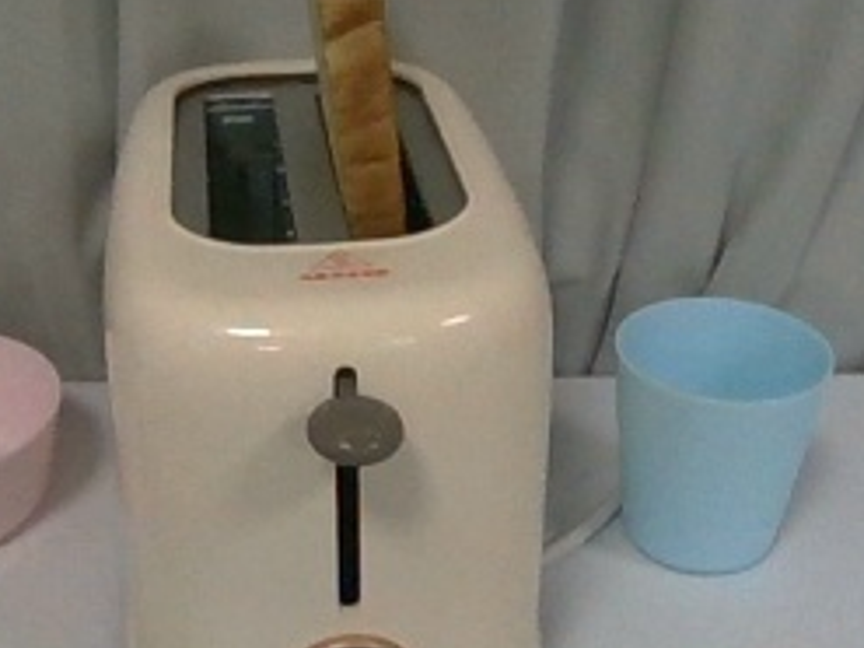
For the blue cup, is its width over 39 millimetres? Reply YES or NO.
YES.
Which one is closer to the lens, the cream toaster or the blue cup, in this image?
The cream toaster.
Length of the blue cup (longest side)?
103 millimetres.
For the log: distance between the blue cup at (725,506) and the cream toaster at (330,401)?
204 millimetres.
